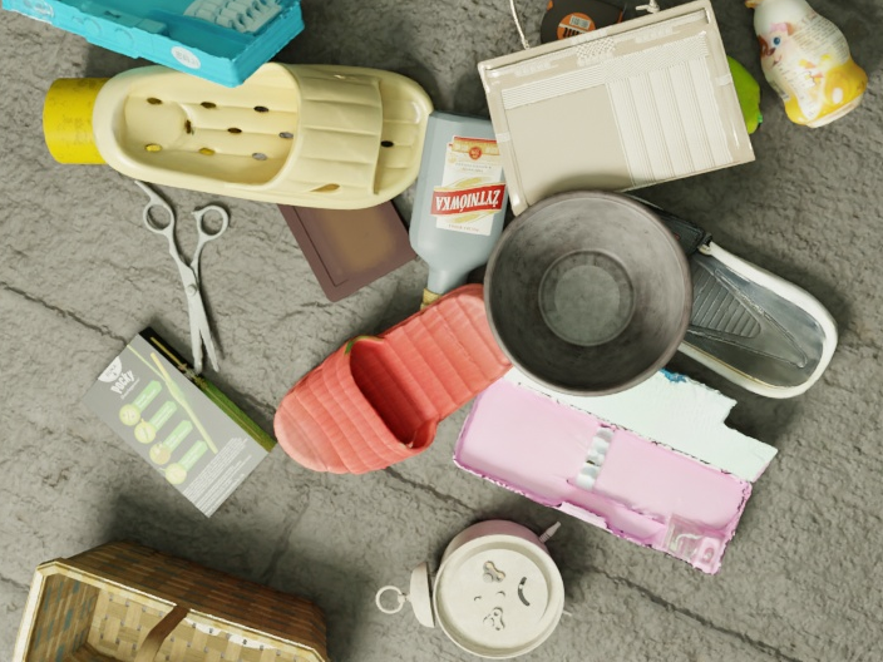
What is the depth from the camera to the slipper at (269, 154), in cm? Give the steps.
Edges: (93, 119), (424, 141)
True size across the view ≈ 24.7 cm
Apparent size = √((424 − 93)² + (141 − 119)²) = 332 px
Focal length ≈ 1150 px
Depth = focal length × true size / apparent size = 1150 × 24.7 / 332 = 85.6 cm
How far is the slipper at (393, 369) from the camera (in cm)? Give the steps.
Edges: (280, 447), (497, 341)
True size across the view ≈ 18.9 cm
Apparent size = √((497 − 280)² + (447 − 341)²) = 242 px
Depth = focal length × true size / apparent size = 1150 × 18.9 / 242 = 89.8 cm
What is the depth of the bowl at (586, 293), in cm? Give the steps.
Edges: (482, 289), (692, 289)
True size across the view ≈ 15.1 cm
Apparent size = 692 − 482 = 210 px
Depth = focal length × true size / apparent size = 1150 × 15.1 / 210 = 82.7 cm
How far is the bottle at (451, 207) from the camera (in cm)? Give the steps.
Edges: (455, 115), (429, 304)
True size across the view ≈ 15.0 cm
Apparent size = √((455 − 429)² + (304 − 115)²) = 191 px
Depth = focal length × true size / apparent size = 1150 × 15.0 / 191 = 90.3 cm
